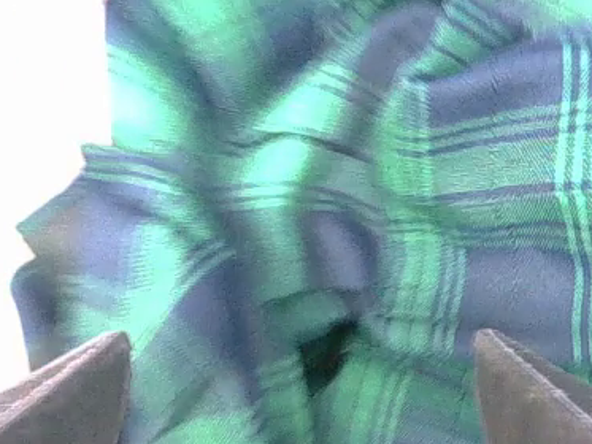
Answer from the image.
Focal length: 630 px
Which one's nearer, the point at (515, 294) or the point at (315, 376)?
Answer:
The point at (515, 294).
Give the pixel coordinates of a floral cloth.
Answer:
Not found.
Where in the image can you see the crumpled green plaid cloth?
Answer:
(448, 229)
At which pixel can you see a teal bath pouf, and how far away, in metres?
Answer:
Not in this picture.
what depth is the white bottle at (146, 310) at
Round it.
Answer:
Not visible.
